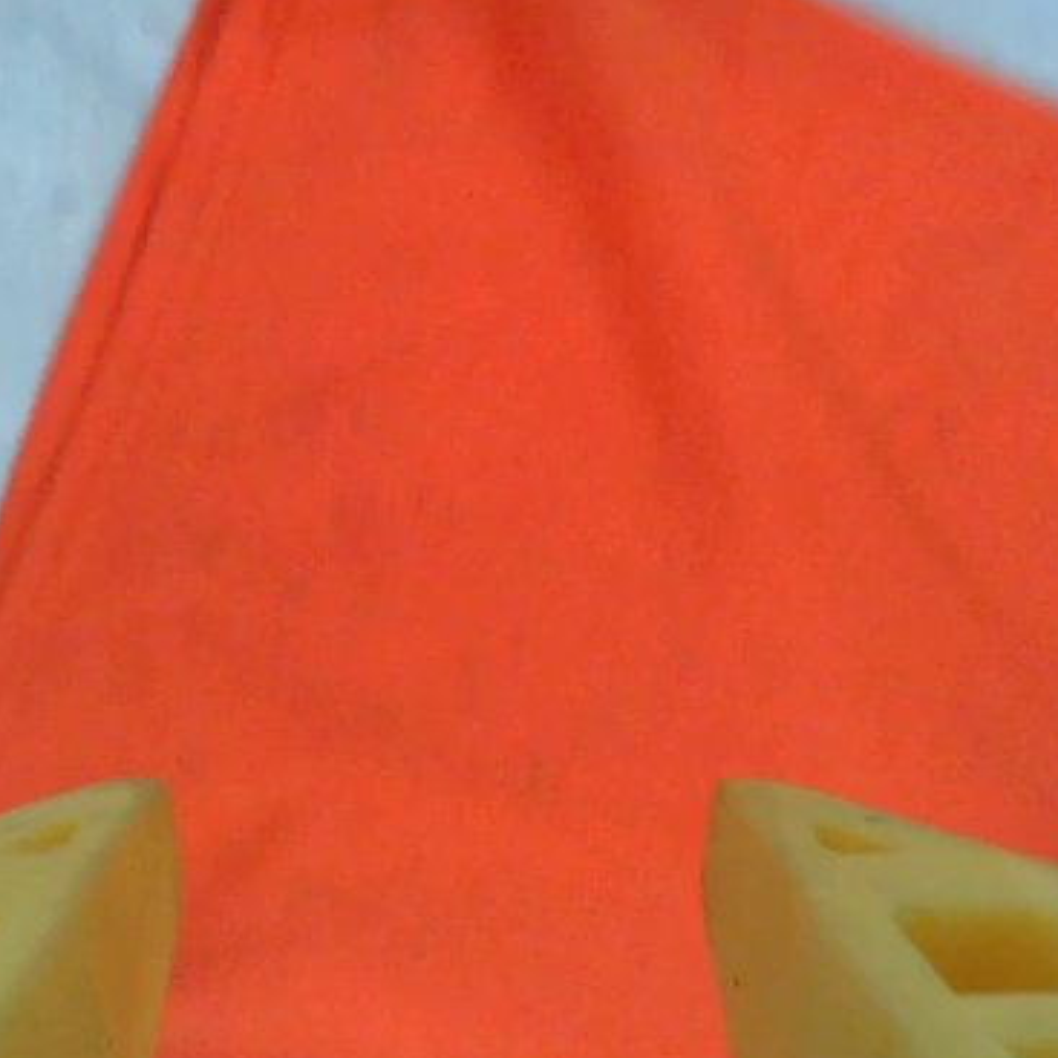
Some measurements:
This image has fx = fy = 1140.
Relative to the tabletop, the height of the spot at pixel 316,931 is 0 millimetres.
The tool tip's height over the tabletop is 179 millimetres.
